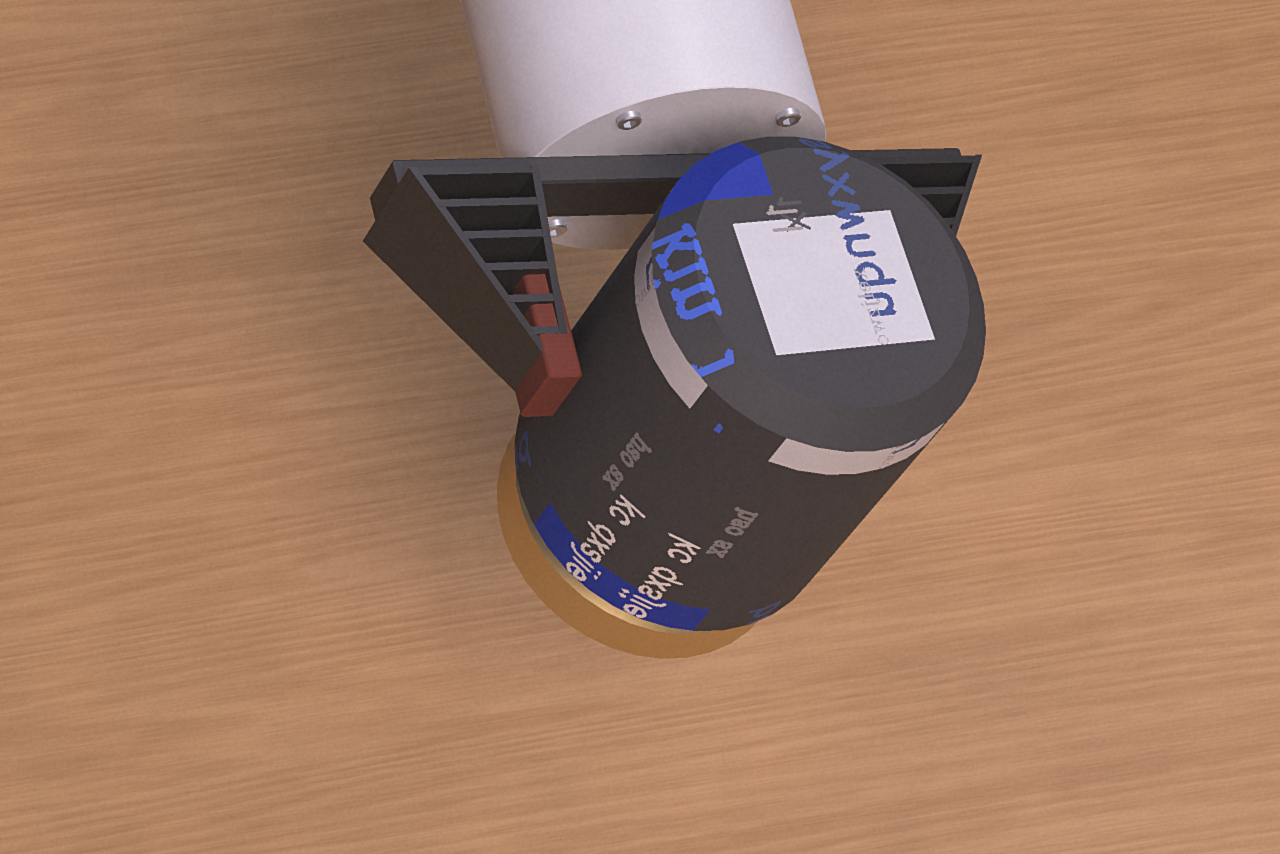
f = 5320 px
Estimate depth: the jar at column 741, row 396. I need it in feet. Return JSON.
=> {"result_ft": 3}
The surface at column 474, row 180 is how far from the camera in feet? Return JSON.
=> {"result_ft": 3}
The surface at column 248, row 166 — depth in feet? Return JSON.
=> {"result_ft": 4}
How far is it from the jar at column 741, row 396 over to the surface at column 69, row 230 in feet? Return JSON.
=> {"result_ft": 1}
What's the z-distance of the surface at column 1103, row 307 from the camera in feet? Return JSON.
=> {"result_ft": 4}
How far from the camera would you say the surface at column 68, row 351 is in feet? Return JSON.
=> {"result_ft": 4}
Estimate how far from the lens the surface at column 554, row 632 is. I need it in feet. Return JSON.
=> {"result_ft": 4}
